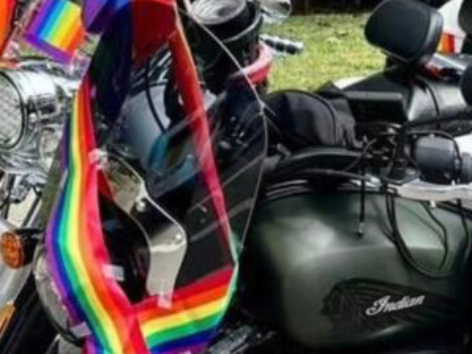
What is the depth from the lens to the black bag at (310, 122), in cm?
234.4
